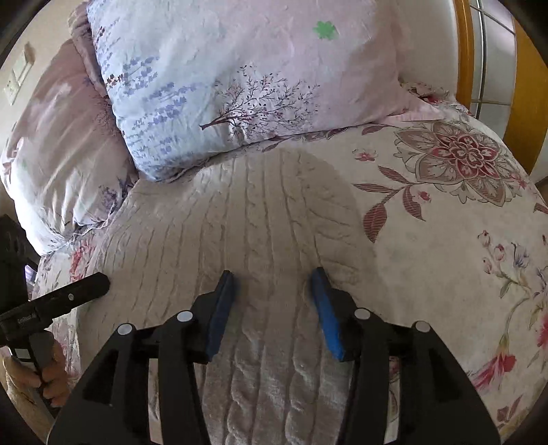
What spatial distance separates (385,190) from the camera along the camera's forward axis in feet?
0.575

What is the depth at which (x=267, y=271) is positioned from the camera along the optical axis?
0.402ft

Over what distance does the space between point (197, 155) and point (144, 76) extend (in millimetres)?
136

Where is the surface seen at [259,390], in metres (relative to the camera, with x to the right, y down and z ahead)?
(-0.007, 0.082, 0.079)

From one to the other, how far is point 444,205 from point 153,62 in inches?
13.43

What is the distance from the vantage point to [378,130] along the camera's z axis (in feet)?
0.751

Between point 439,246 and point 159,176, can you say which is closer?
point 439,246

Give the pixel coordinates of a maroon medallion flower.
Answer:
(459, 157)

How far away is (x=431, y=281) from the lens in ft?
0.383

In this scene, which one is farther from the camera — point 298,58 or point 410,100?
point 410,100

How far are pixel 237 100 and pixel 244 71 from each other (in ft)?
0.125

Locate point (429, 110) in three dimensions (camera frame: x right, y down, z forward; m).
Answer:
(0.242, -0.174, 0.223)

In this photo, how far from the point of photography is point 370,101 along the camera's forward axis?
20.4 centimetres

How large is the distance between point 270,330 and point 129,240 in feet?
0.490

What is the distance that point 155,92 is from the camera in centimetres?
18.6

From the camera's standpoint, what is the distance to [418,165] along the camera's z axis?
0.594 feet

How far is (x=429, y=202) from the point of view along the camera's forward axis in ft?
0.502

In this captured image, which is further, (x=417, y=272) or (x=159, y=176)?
(x=159, y=176)
